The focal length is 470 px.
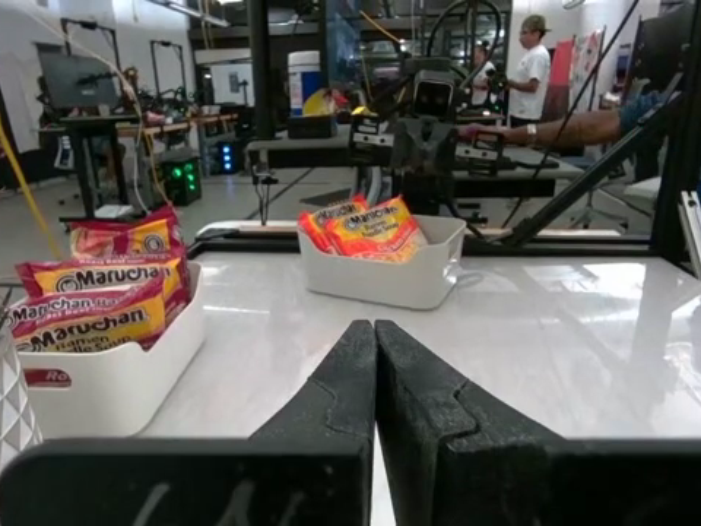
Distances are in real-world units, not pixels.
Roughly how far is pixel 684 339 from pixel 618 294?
0.402ft

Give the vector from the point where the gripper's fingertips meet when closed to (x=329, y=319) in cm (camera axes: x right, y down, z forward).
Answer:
(-3.1, 4.5, 43.7)

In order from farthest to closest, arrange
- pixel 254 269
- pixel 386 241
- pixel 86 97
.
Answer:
pixel 86 97 → pixel 254 269 → pixel 386 241

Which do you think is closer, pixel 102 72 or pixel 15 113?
pixel 102 72

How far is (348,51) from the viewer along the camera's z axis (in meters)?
1.11

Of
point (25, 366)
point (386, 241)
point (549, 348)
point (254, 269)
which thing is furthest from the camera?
point (254, 269)

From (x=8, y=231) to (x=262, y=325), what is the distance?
4749 millimetres

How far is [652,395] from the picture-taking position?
0.40m

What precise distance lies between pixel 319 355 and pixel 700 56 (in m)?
0.62

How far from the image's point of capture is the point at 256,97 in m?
1.16

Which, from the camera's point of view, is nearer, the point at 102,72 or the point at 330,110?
the point at 330,110

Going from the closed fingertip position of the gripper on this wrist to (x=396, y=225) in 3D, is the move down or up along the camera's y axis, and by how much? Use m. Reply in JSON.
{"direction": "up", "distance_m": 0.067}

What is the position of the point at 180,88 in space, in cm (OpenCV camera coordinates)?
(-179.4, -183.8, 490.9)

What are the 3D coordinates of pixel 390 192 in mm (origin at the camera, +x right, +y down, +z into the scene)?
(62, -111, 746)

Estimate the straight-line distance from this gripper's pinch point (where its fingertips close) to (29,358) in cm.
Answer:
31.2

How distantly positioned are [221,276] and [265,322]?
0.17 metres

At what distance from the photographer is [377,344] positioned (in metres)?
0.09

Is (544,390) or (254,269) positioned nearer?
(544,390)

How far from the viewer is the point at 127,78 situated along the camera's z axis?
15.078ft

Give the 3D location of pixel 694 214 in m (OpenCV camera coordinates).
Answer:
(0.476, -0.068, 0.668)

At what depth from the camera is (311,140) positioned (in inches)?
45.85

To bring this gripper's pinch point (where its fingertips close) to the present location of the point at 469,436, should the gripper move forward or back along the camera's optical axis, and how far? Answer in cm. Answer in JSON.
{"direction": "back", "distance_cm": 5.0}

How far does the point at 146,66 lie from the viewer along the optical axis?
195.38 inches

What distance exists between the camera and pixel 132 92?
14.271 ft

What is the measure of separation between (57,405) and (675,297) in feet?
2.17

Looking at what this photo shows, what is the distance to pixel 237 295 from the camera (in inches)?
24.27

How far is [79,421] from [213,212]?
433.7cm
